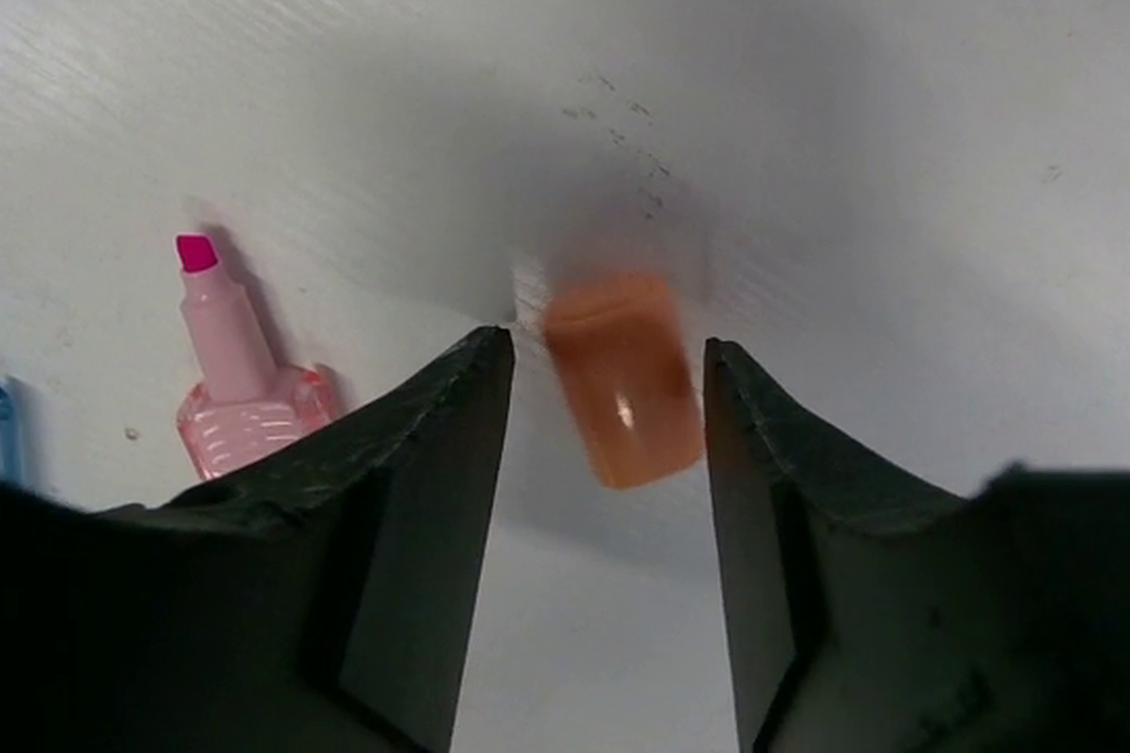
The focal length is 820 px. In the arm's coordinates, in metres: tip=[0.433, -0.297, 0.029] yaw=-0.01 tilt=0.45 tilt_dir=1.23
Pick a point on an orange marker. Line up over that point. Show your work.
Orange marker: at (608, 331)
Spot straight below the gripper: (601, 352)
Offset right in the picture ≈ 0.001 m
Offset up in the picture ≈ 0.007 m
Picture right, in the arm's axes = (cos(yaw), sin(yaw)) = (cos(-0.01), sin(-0.01)) = (1.000, -0.010)
Picture up, in the arm's axes = (-sin(yaw), cos(yaw)) = (0.010, 1.000)
Move = offset right * picture right + offset up * picture up = 0.001 * (1.000, -0.010) + 0.007 * (0.010, 1.000) = (0.001, 0.007) m
Target = tip + move = (0.433, -0.297) + (0.001, 0.007) = (0.434, -0.290) m
Length of the move = sqrt(0.001^2 + 0.007^2) = 0.007 m
Lined up to begin with (within 0.02 m)? 0.007 < 0.02, so yes
